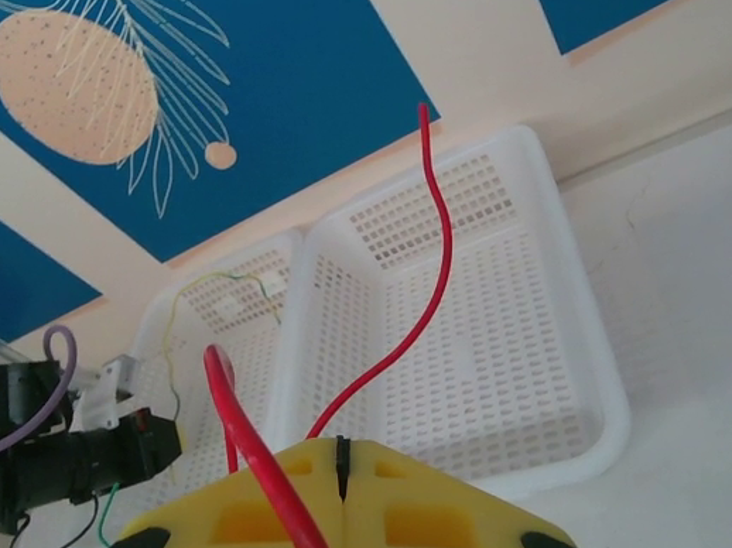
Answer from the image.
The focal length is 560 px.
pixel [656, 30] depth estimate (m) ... 0.505
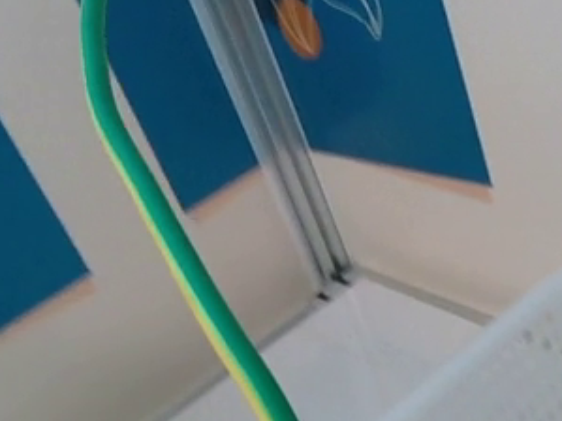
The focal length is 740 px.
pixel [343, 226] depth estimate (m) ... 0.796
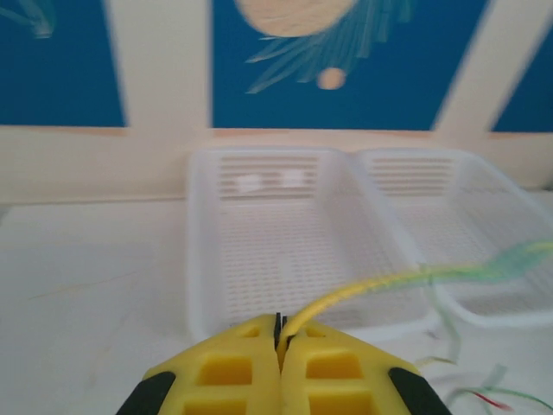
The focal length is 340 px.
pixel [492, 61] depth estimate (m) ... 0.567
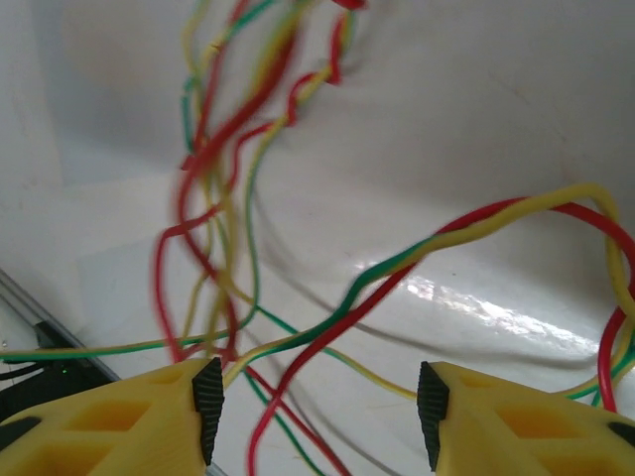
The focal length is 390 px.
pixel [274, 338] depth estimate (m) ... 0.188
